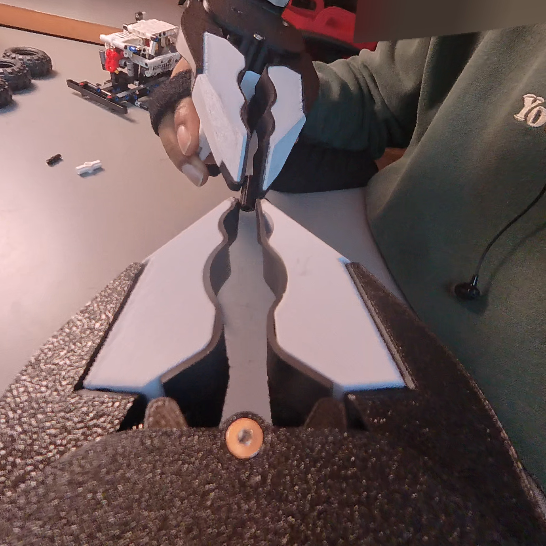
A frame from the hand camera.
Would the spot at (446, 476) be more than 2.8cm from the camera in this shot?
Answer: yes
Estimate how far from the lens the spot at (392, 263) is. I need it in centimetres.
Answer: 30.0
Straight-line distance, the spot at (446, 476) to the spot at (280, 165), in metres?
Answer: 0.135
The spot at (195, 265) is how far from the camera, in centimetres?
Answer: 9.4
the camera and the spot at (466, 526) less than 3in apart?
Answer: yes
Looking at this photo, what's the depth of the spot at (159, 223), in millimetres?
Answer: 273
